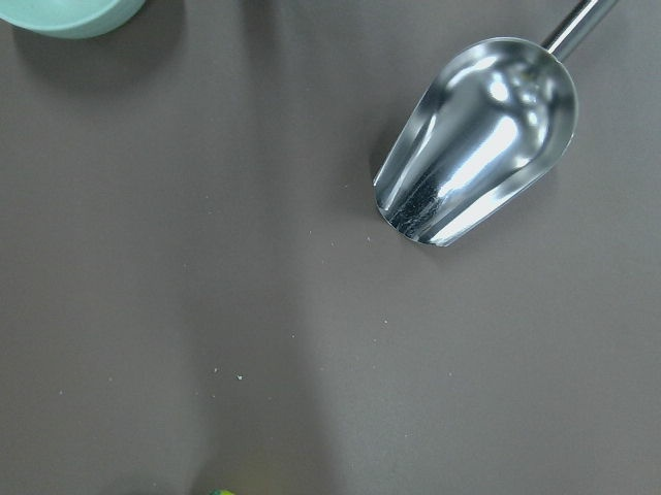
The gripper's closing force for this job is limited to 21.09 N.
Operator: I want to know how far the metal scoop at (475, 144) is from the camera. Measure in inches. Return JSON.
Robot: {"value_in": 13.1}
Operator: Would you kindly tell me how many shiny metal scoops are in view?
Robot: Just one.
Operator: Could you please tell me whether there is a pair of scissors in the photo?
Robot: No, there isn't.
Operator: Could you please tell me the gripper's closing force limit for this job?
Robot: The gripper's closing force limit is 21.09 N.
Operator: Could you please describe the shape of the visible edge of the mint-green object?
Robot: Curved and rounded.
